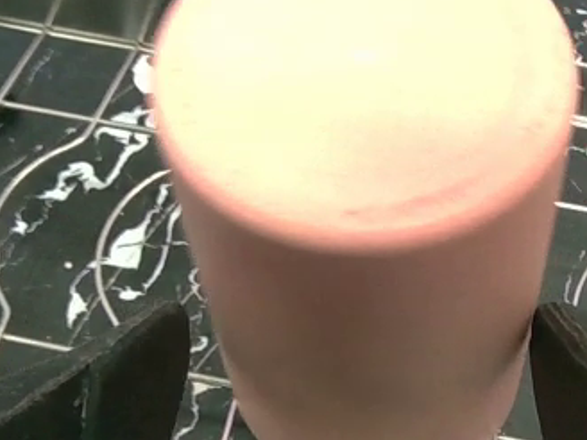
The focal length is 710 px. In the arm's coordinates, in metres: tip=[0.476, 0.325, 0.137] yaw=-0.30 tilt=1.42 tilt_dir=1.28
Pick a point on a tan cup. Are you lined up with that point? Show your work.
Tan cup: pixel (367, 84)
Going straight down, the gripper lands at: (360, 314)
Error right in the picture ≈ 0.003 m
Error up in the picture ≈ 0.003 m
Picture right, in the arm's axes = (cos(yaw), sin(yaw)) = (cos(-0.30), sin(-0.30)) = (0.955, -0.296)
Picture up, in the arm's axes = (-sin(yaw), cos(yaw)) = (0.296, 0.955)
Move = error right · picture right + error up · picture up = 0.003 · (0.955, -0.296) + 0.003 · (0.296, 0.955) = (0.004, 0.002) m
New position = tip + move = (0.476, 0.325) + (0.004, 0.002) = (0.480, 0.327) m
Distance to move = √(0.004² + 0.002²) = 0.004 m
Lined up (within 0.02 m)? 0.004 < 0.02, so yes
